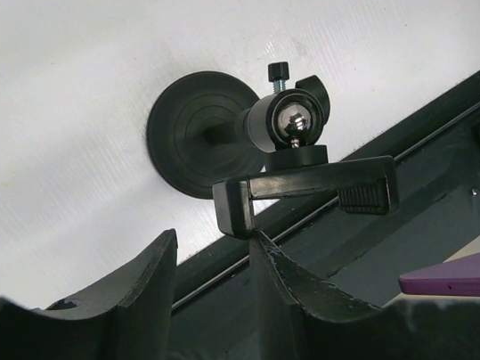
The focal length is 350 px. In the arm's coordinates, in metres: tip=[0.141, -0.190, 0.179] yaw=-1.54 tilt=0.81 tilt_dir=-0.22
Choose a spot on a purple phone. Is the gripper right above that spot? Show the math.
Purple phone: pixel (473, 275)
Where the gripper would land: (168, 195)
Gap right in the image ≈ 0.095 m
Gap up in the image ≈ -0.012 m
Image right, in the arm's axes = (cos(yaw), sin(yaw)) = (cos(-1.54), sin(-1.54)) = (0.031, -1.000)
Image up, in the arm's axes = (-sin(yaw), cos(yaw)) = (1.000, 0.031)
Move = gap right × image right + gap up × image up = 0.095 × (0.031, -1.000) + (-0.012) × (1.000, 0.031) = (-0.009, -0.095) m
New position = tip + move = (0.141, -0.190) + (-0.009, -0.095) = (0.132, -0.285) m
Distance to move = √((-0.009)² + (-0.095)²) = 0.095 m
Lined up (within 0.02 m)? 0.095 ≥ 0.02, so no
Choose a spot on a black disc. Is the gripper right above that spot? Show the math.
Black disc: pixel (203, 100)
Where the gripper would land: (168, 195)
Gap right in the image ≈ 0.031 m
Gap up in the image ≈ 0.083 m
Image right, in the arm's axes = (cos(yaw), sin(yaw)) = (cos(-1.54), sin(-1.54)) = (0.031, -1.000)
Image up, in the arm's axes = (-sin(yaw), cos(yaw)) = (1.000, 0.031)
Move = gap right × image right + gap up × image up = 0.031 × (0.031, -1.000) + 0.083 × (1.000, 0.031) = (0.084, -0.028) m
New position = tip + move = (0.141, -0.190) + (0.084, -0.028) = (0.225, -0.218) m
Distance to move = √(0.084² + (-0.028)²) = 0.089 m
Lined up (within 0.02 m)? 0.089 ≥ 0.02, so no
